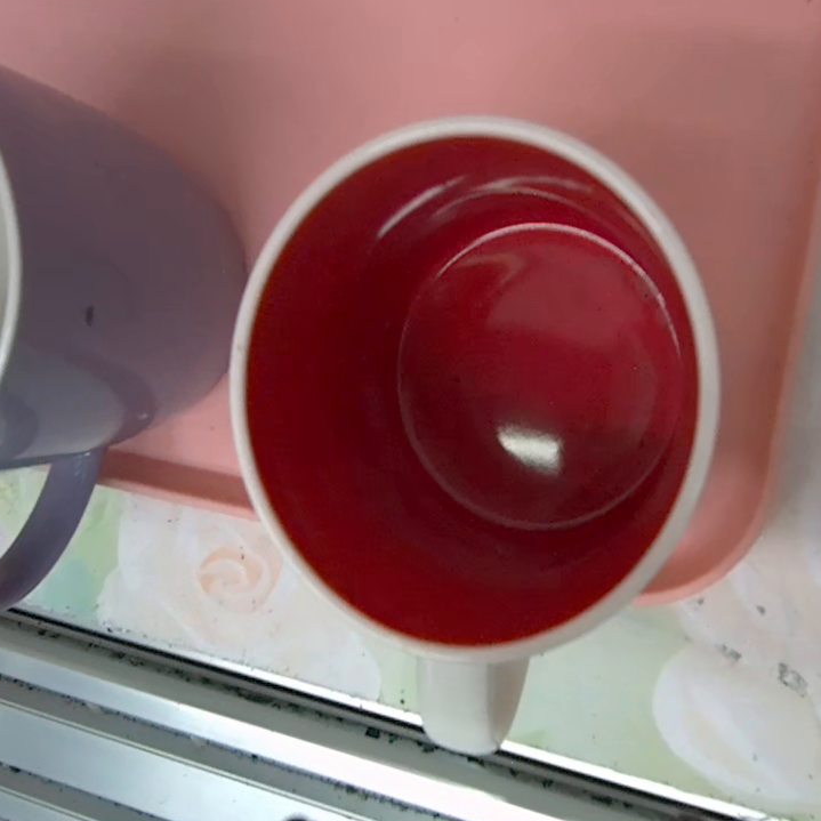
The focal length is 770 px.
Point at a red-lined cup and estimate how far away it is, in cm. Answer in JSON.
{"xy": [477, 332], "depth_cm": 20.6}
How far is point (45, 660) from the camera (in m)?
0.26
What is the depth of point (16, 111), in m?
0.15
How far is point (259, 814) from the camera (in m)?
0.24
